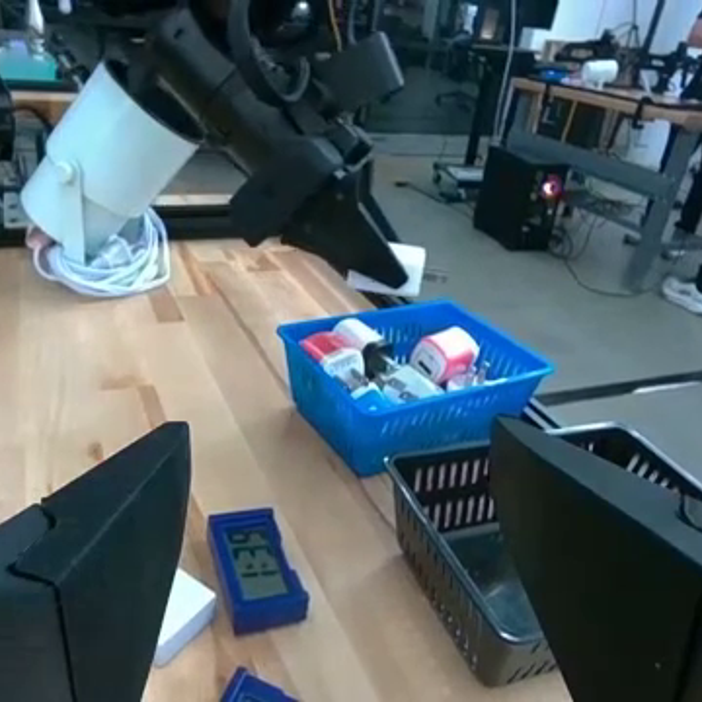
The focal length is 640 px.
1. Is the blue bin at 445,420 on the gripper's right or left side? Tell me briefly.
Right, as far as I can tell.
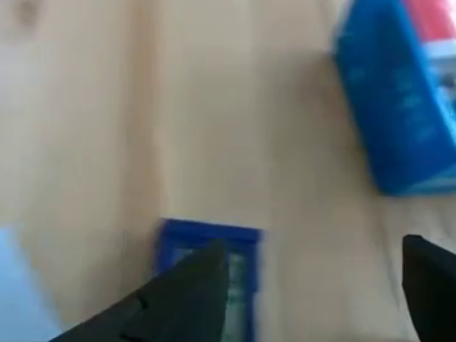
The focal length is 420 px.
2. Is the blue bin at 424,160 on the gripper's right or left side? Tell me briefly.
Right, as far as I can tell.
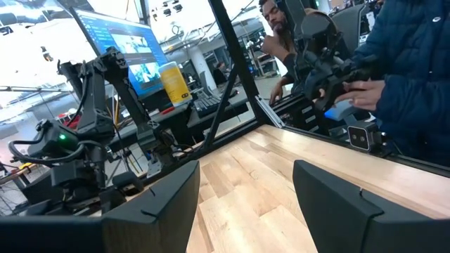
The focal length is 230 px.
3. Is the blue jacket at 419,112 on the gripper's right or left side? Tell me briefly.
Right, as far as I can tell.
